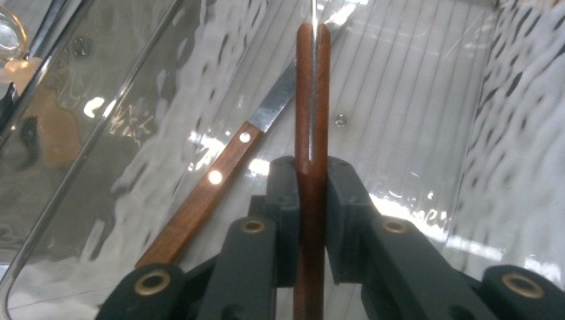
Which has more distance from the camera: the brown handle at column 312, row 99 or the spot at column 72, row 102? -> spot at column 72, row 102
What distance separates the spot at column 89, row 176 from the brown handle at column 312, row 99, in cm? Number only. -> 8.0
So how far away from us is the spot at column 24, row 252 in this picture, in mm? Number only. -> 87
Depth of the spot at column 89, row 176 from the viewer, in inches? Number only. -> 3.9
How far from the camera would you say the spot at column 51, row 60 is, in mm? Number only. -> 108
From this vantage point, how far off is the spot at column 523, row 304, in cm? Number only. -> 4.7
